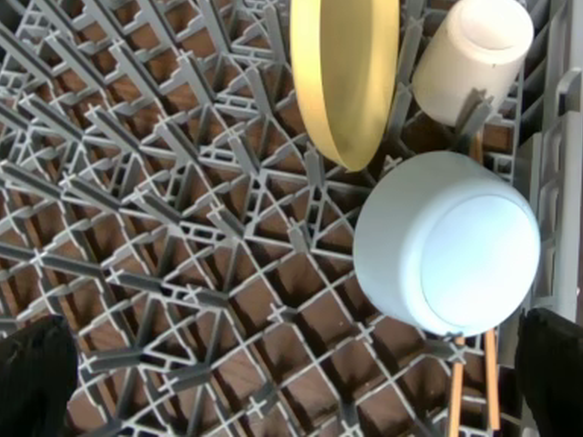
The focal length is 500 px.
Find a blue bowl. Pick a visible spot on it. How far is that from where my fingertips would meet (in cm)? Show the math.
Where the fingertips would meet: pixel (284, 339), depth ≈ 9.5 cm
Blue bowl: pixel (447, 240), depth ≈ 27.4 cm
Forward = object depth - fingertip depth = 27.4 - 9.5 = 17.9 cm
Right of the fingertips ≈ 8.9 cm
Down from the fingertips ≈ 0.9 cm
Distance = √(forward² + right² + down²) = √(17.9² + 8.9² + 0.9²) = 20.0 cm
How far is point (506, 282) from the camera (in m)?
0.285
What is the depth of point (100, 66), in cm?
45.3
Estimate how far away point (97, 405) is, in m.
0.356
